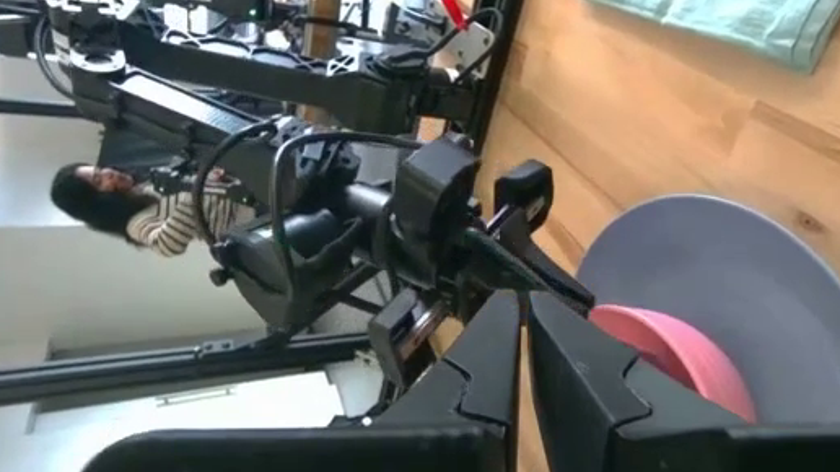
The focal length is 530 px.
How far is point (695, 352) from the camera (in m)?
0.293
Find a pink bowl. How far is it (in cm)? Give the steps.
Location: (673, 345)
Endpoints: (609, 304), (751, 399)
Size in pixels = √((751 − 609)² + (399 − 304)²) = 171 px
True size ≈ 9.5 cm
Depth = focal length × true size ÷ size in pixels = 530 × 9.5 ÷ 171 = 29.4 cm
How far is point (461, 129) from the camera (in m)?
0.614
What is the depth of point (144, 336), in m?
4.386
